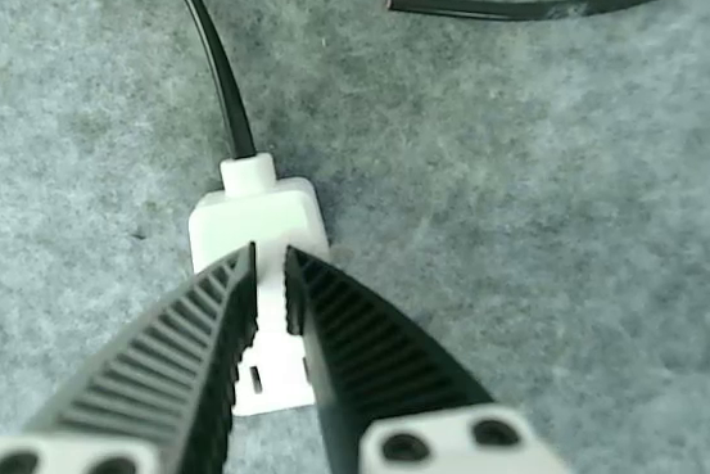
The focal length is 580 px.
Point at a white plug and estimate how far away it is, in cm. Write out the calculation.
Location: (272, 212)
Edges: (241, 160), (292, 406)
Span in pixels = √((292 - 241)² + (406 - 160)²) = 251 px
Physical span ≈ 5.4 cm
Distance = focal length · physical span / span in pixels = 580 · 5.4 / 251 = 12.5 cm
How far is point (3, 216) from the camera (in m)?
0.129
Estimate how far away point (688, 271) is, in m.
0.127
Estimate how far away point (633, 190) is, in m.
0.124
